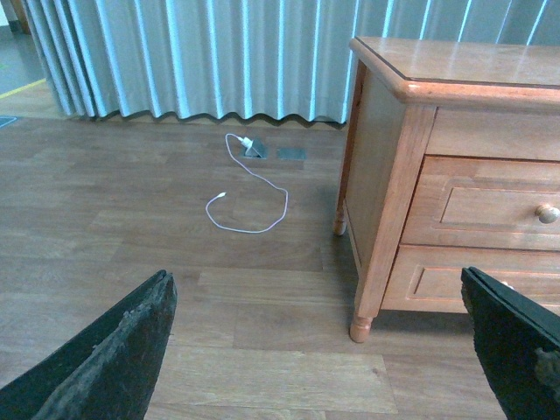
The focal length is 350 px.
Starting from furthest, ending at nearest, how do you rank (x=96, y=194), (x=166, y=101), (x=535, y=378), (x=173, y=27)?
(x=166, y=101)
(x=173, y=27)
(x=96, y=194)
(x=535, y=378)

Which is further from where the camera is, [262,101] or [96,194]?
[262,101]

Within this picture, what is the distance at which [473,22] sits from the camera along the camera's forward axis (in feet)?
4.600

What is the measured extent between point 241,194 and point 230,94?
730 mm

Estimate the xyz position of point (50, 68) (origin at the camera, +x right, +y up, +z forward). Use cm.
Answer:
(-104.5, 66.8, 157.6)

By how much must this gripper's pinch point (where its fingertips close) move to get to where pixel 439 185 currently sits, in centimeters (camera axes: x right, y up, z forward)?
(21.0, 6.0, 37.7)

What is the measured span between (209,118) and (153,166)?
0.560 meters

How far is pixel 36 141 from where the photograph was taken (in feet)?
4.961

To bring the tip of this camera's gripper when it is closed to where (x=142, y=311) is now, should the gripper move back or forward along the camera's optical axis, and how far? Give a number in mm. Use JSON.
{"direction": "back", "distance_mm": 23}

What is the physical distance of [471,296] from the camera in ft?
0.307

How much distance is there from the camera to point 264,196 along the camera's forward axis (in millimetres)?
1165

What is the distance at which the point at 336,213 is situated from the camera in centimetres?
96.1

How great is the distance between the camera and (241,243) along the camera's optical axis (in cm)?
95.6

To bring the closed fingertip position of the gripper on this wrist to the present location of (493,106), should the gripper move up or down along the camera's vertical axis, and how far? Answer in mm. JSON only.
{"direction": "up", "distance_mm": 145}

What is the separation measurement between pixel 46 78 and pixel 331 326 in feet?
5.627

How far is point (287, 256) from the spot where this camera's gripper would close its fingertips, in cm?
81.9

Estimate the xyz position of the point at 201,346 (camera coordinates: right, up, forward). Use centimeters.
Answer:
(-15.3, -25.7, 68.4)

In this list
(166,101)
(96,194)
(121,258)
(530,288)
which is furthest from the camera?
(166,101)

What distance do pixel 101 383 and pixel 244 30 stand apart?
1643mm

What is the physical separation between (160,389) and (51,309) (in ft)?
1.112

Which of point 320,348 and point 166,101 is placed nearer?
point 320,348

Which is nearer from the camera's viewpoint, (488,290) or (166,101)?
(488,290)

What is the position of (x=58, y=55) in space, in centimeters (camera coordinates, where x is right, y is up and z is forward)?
(-99.2, 71.5, 154.8)

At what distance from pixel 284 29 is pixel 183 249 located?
3.648 ft

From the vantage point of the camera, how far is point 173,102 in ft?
5.552

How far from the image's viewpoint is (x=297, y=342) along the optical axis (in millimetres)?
696

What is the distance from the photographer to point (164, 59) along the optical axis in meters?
1.577
